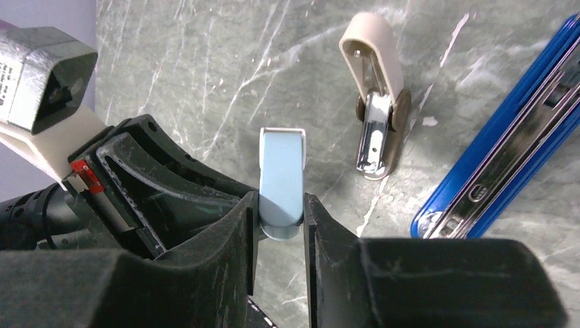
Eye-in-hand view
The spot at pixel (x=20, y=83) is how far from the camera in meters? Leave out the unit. 0.131
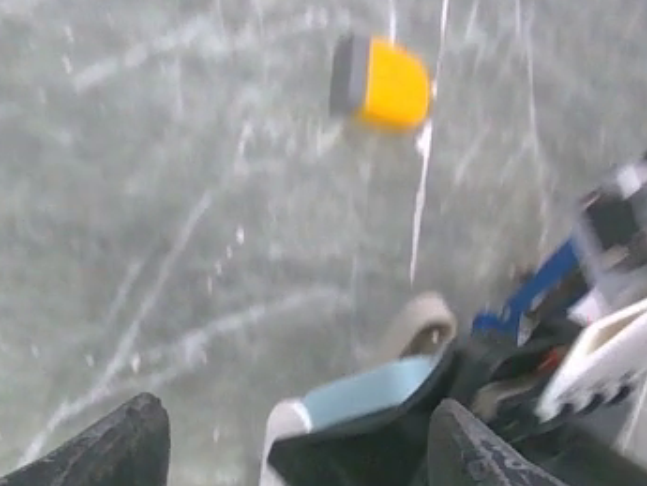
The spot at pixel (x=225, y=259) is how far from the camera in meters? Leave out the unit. 0.390
